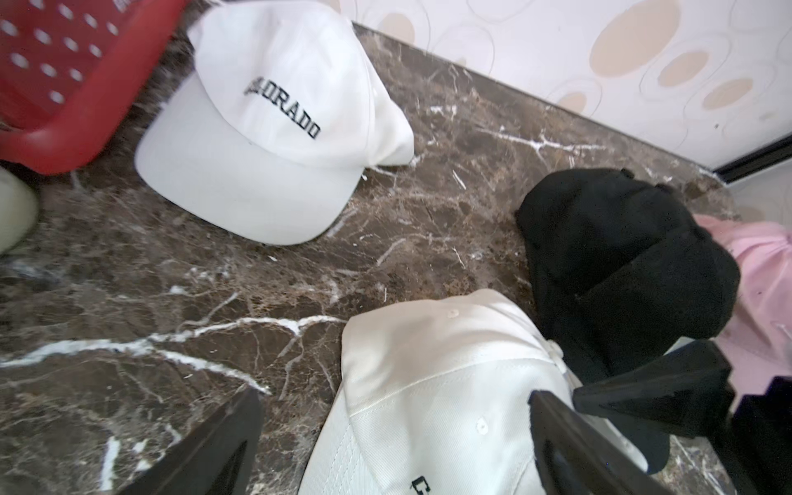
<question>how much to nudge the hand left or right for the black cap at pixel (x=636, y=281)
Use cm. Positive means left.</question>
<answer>-20.2</answer>
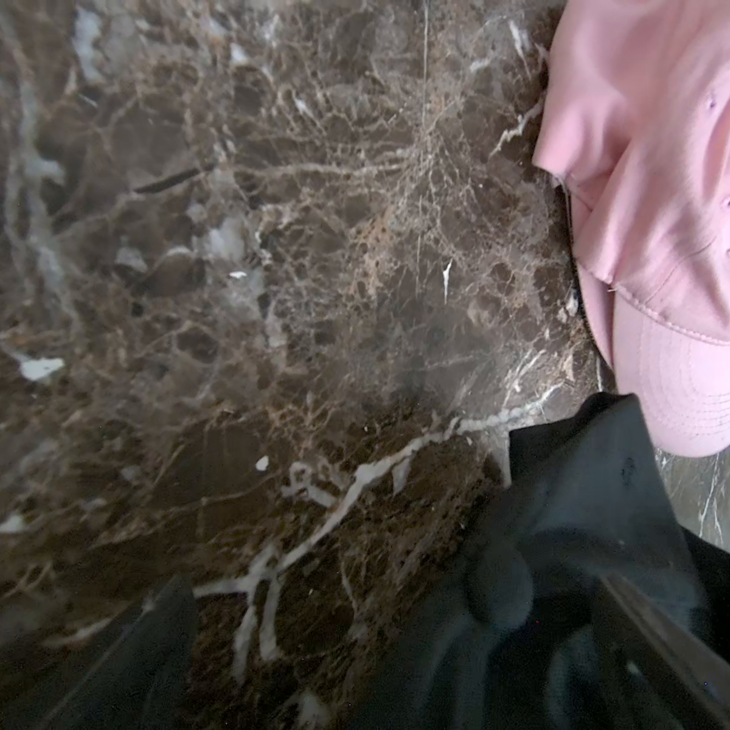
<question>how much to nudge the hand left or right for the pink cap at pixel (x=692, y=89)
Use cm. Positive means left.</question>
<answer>-13.3</answer>
